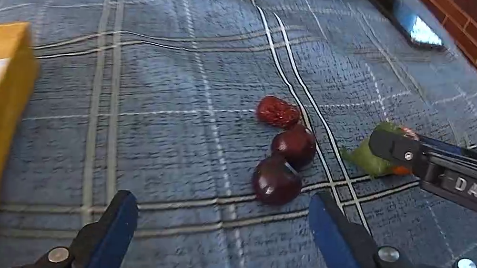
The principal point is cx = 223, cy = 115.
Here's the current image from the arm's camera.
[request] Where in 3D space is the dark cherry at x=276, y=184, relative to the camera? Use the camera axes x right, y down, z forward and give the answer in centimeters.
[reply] (2.9, 3.7, 15.5)
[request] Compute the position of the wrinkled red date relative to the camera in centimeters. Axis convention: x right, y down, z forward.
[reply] (3.4, -0.4, 19.8)
